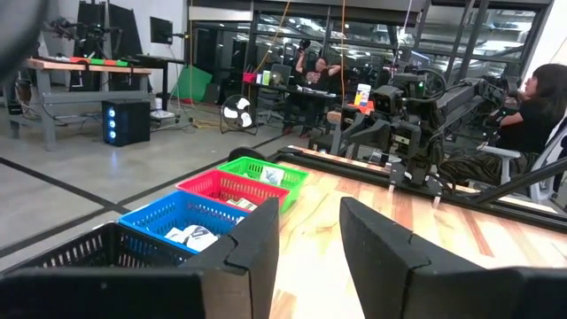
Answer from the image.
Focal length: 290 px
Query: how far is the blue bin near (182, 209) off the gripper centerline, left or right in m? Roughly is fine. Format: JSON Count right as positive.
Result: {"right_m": -0.17}
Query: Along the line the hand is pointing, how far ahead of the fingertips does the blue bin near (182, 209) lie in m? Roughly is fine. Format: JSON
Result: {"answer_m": 0.28}
